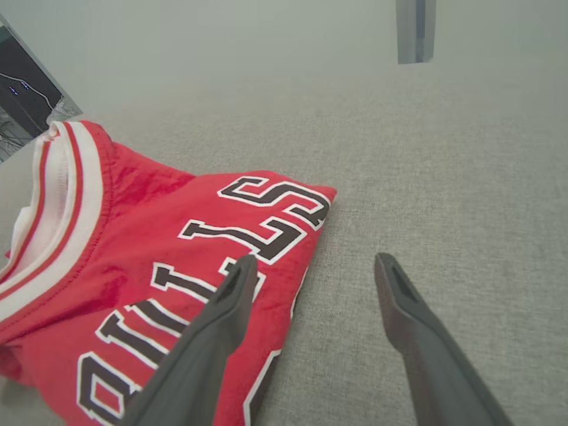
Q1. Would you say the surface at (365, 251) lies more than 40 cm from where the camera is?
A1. No

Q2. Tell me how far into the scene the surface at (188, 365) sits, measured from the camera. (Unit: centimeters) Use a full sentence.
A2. The image puts the surface at (188, 365) at a depth of 6.5 cm.

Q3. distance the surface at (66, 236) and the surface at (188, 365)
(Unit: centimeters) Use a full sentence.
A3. The distance separating the surface at (66, 236) and the surface at (188, 365) is roughly 15.4 cm.

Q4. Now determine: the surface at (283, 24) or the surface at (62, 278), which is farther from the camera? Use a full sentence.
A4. Looking at the surface at (283, 24) and the surface at (62, 278), the one further back is the surface at (283, 24).

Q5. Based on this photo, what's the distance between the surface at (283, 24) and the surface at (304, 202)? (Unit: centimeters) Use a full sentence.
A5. The Euclidean distance from the surface at (283, 24) to the surface at (304, 202) measures 58.8 cm.

